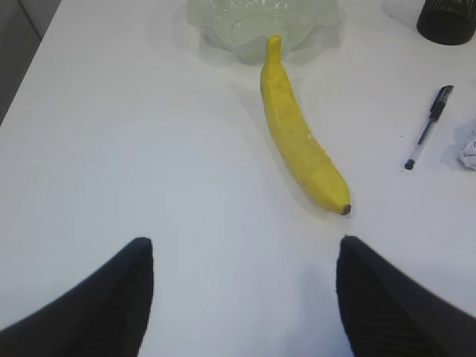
**Question:** Is the banana at column 301, row 138 within a radius of 60 centimeters around the gripper fingertips?
**Answer:** yes

